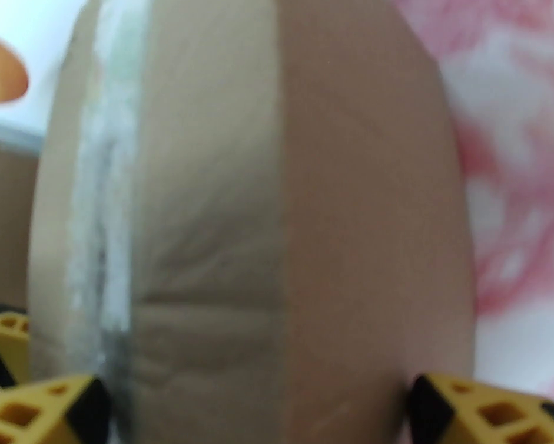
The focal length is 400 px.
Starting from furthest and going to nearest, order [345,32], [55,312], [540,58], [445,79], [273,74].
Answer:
1. [445,79]
2. [540,58]
3. [55,312]
4. [345,32]
5. [273,74]

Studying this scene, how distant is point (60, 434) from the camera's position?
0.063 meters

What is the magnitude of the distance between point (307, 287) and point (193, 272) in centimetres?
2.1

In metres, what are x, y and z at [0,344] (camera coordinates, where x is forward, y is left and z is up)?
(0.148, 0.136, -0.062)

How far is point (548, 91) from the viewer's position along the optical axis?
0.162 metres

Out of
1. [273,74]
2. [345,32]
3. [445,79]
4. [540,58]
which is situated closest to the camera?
[273,74]

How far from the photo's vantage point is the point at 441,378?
0.085 metres

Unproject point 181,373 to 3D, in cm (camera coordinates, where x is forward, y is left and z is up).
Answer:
(6.8, 1.8, -2.8)

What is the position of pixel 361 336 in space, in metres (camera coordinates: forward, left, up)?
(0.074, -0.017, -0.023)

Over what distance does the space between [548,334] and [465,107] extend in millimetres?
131

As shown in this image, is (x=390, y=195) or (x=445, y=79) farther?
(x=445, y=79)

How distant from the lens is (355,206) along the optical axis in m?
0.078

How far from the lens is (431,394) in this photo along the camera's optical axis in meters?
0.082

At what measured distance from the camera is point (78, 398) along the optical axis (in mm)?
74

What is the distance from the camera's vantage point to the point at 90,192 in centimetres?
10.2

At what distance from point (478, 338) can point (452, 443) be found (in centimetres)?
12.5

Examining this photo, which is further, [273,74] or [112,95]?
[112,95]

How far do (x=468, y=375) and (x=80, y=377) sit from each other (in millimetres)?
164

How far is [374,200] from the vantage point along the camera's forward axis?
0.086m

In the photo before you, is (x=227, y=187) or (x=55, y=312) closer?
(x=227, y=187)

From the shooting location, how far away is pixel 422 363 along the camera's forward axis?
0.102m

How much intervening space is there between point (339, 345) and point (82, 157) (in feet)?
0.310

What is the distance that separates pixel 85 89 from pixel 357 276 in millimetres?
109
